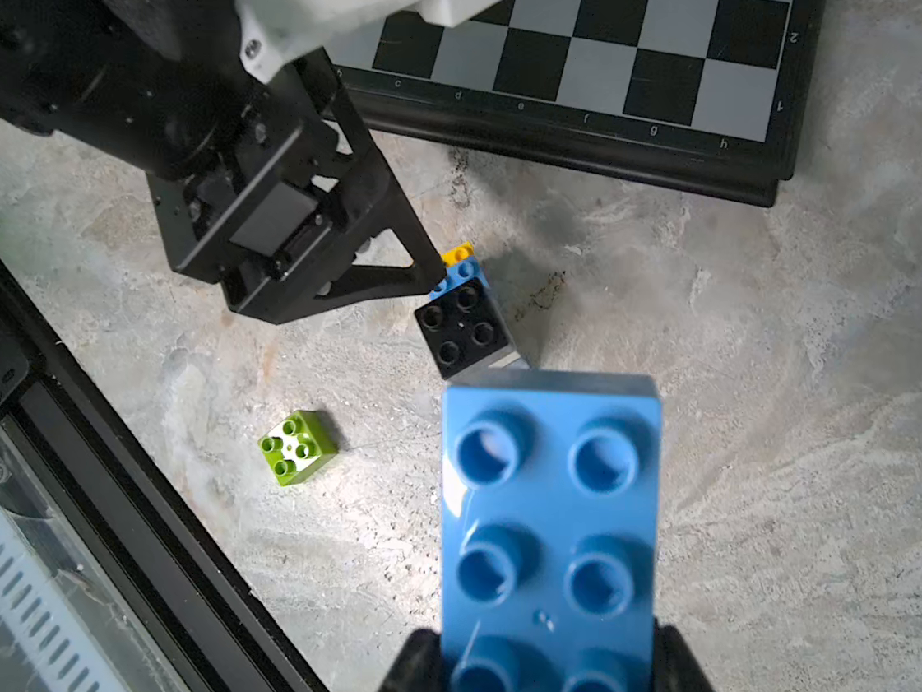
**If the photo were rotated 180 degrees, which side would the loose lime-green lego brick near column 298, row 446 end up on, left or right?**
Right.

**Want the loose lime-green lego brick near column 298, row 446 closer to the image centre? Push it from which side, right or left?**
Left.

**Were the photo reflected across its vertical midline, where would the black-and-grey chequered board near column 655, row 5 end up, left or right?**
Left.

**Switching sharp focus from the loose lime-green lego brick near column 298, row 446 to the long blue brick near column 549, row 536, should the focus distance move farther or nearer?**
Nearer.

